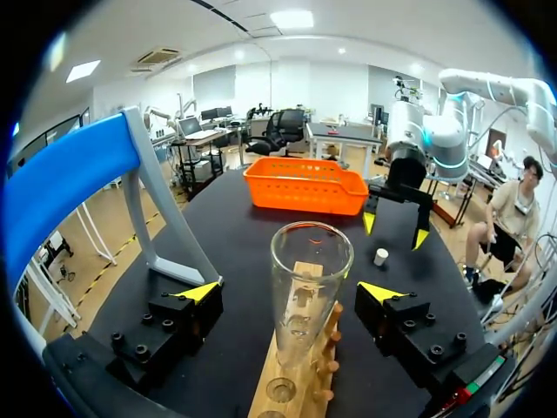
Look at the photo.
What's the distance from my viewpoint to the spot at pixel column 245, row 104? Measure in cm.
461.3cm.
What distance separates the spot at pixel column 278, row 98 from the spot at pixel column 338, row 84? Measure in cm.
172.8cm.
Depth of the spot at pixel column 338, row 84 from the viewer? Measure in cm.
384.4cm.
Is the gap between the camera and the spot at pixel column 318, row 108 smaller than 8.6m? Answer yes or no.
Yes.
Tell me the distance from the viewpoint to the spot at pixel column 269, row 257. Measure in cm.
32.0cm.
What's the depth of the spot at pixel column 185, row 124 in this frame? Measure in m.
1.719m.
